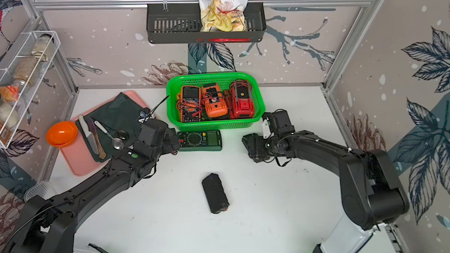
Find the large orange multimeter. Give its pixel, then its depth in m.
(215, 104), 1.043 m
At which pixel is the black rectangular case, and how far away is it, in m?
(217, 200), 0.870 m
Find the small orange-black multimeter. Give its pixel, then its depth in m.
(189, 98), 1.061 m
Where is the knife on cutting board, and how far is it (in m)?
(88, 125), 1.090 m
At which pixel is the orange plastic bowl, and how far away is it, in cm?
(62, 133), 103.3 cm
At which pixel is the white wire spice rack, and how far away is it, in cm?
(6, 94), 69.5 cm
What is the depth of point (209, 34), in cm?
89.8
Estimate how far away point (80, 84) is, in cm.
126.5
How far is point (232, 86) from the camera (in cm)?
110.3
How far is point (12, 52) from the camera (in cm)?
83.9
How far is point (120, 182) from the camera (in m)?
0.559
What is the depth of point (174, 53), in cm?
115.2
